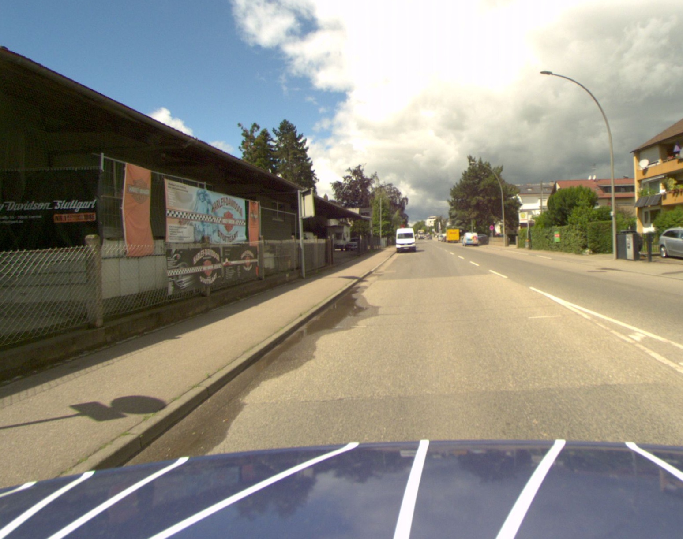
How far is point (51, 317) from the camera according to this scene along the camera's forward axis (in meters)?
8.10

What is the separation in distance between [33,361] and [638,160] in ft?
143

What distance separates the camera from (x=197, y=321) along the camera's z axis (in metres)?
8.71

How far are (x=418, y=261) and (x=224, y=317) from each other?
18.4 m

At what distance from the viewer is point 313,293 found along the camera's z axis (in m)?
12.3

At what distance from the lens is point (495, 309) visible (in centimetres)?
847

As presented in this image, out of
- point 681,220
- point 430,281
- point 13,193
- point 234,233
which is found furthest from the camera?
point 681,220

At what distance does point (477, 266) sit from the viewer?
19300 millimetres

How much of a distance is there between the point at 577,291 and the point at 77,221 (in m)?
11.2

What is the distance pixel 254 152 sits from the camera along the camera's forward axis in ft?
227

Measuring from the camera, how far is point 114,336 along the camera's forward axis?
263 inches

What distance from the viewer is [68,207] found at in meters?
7.89

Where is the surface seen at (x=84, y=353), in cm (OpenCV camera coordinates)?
(-320, 106, 617)

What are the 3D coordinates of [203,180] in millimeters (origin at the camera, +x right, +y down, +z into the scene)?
(-5540, -3849, 18413)

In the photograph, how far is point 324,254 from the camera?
19.4m

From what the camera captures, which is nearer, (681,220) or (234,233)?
(234,233)

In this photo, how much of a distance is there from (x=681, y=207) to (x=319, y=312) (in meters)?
30.7

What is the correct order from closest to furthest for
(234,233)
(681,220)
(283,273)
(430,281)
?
(234,233) < (430,281) < (283,273) < (681,220)

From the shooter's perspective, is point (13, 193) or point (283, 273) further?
point (283, 273)

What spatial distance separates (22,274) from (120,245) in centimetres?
142

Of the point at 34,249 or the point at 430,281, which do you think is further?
the point at 430,281

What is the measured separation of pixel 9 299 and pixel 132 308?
1720 millimetres

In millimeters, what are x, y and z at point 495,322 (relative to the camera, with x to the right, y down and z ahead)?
(2976, 1025, 7302)
